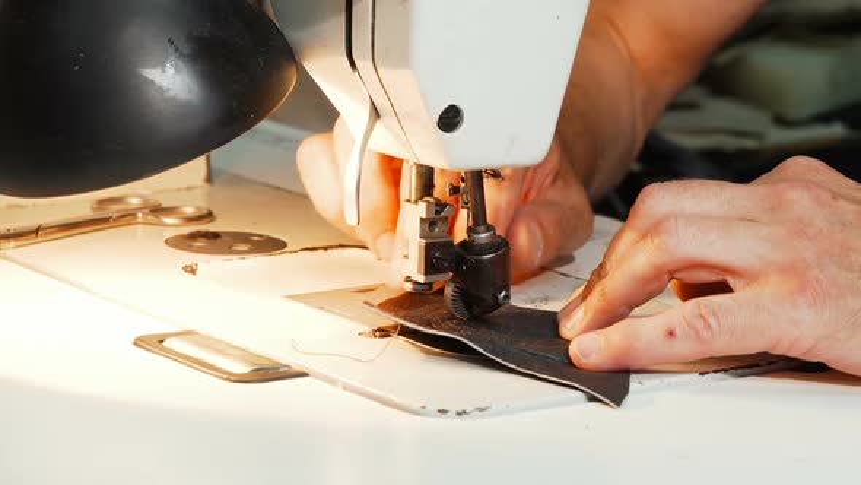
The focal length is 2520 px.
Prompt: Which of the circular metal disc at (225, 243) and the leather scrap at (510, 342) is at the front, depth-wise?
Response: the leather scrap

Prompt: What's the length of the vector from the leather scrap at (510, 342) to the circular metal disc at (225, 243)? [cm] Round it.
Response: about 20 centimeters

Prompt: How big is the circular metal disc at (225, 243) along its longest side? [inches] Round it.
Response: about 2 inches

